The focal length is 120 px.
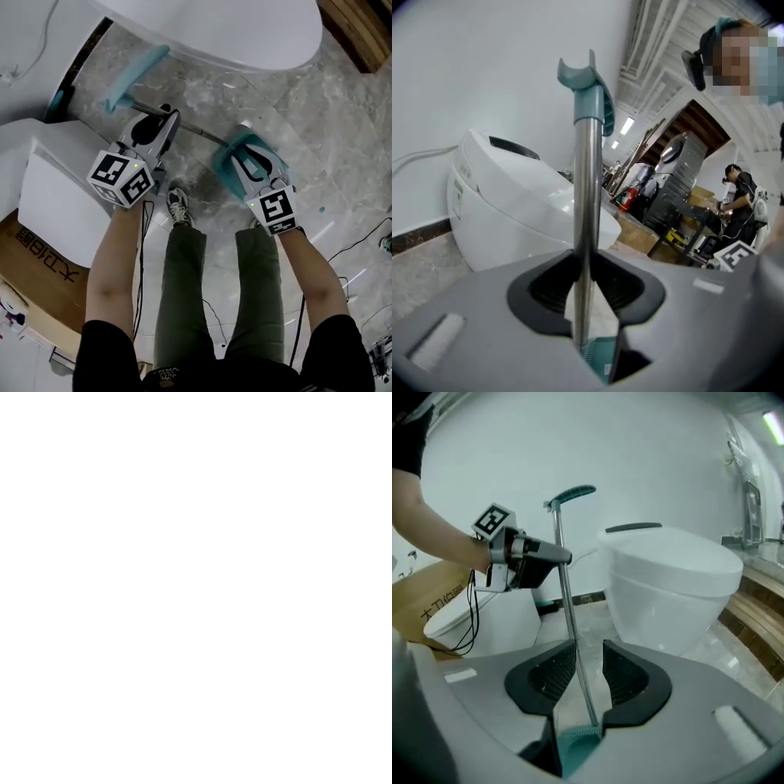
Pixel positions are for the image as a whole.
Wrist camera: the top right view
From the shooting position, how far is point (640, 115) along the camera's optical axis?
2455 mm

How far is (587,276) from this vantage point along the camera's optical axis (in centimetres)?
8.8

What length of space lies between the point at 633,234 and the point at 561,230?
133.3 cm

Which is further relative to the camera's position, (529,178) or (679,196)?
(679,196)

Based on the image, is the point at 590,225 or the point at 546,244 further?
the point at 546,244

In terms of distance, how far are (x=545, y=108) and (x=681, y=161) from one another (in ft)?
5.79

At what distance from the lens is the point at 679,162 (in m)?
1.38

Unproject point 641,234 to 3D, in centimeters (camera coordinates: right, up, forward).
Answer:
(65.9, -46.6, 133.6)

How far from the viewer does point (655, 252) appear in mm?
1327

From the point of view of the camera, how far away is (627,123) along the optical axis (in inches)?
116.70

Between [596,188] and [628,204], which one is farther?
[628,204]

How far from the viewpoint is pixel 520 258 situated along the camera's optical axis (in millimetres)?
225

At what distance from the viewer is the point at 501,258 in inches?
8.90

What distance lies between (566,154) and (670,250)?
1942 millimetres

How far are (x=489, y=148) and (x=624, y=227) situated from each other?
1389 mm

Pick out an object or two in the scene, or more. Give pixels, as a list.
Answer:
- teal grip (587,85)
- pole (583,192)

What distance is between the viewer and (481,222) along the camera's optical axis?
0.20 metres

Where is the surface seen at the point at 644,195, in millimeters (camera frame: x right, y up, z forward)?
(931, 18, 1829)
